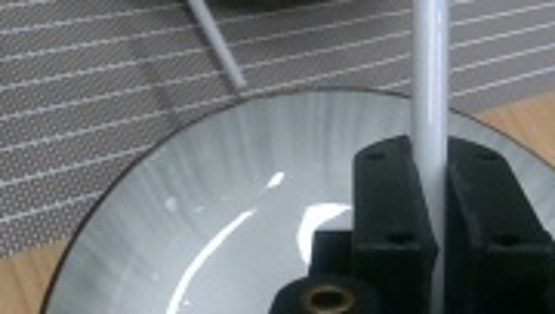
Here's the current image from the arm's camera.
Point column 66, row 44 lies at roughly 26.0cm from the camera.
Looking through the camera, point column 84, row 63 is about 25.7cm away.
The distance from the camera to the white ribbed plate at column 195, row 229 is 20.3cm.
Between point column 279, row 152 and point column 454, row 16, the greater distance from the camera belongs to point column 454, row 16.
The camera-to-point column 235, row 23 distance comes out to 28.5cm.
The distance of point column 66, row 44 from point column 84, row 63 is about 1.1cm.
